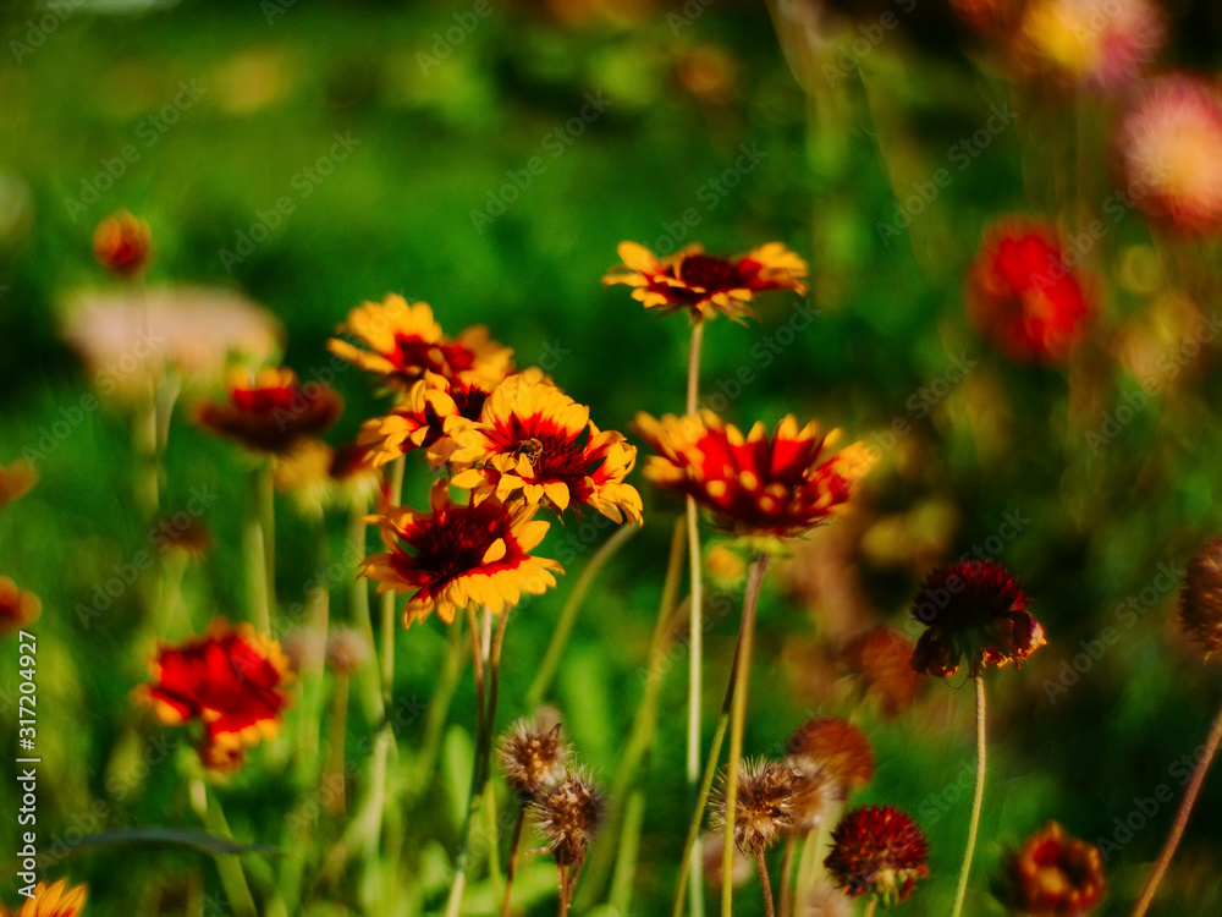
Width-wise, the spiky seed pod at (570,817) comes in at 0.022 m.
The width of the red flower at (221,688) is 0.053 m.
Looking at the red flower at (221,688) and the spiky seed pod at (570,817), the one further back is the red flower.
